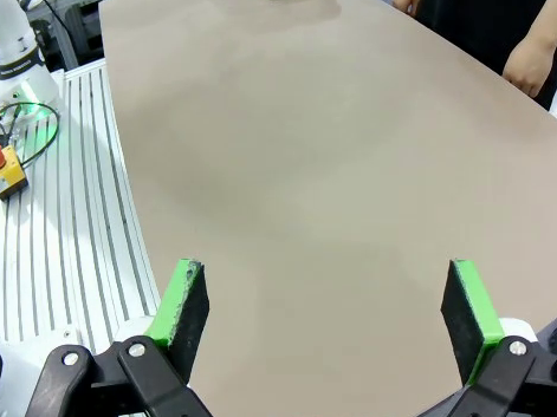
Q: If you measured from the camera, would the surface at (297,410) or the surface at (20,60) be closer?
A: The surface at (297,410)
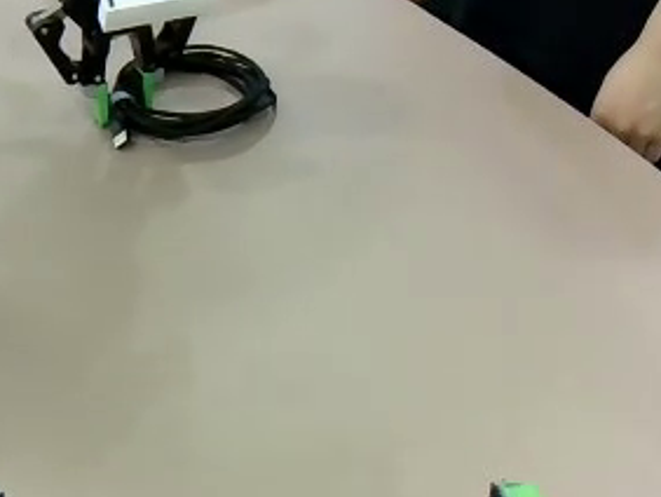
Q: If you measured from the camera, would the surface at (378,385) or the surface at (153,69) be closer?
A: The surface at (378,385)
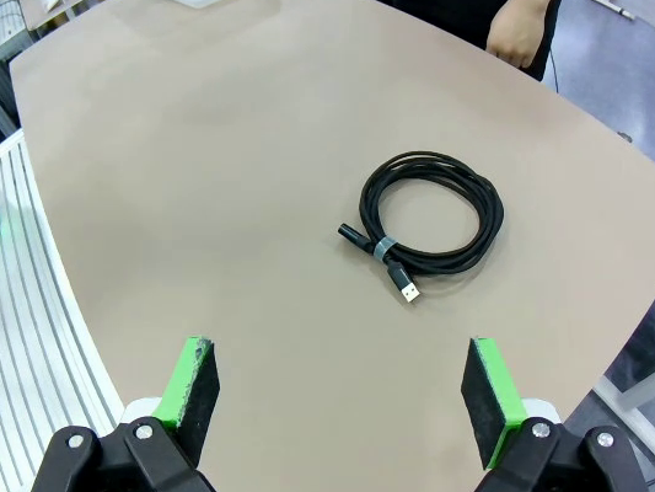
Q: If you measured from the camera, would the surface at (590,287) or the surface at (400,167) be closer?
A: The surface at (590,287)
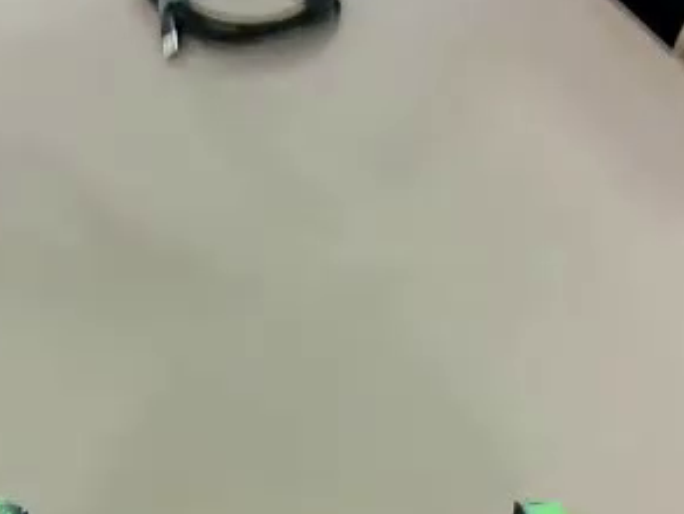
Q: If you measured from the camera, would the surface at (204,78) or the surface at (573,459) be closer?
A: The surface at (573,459)
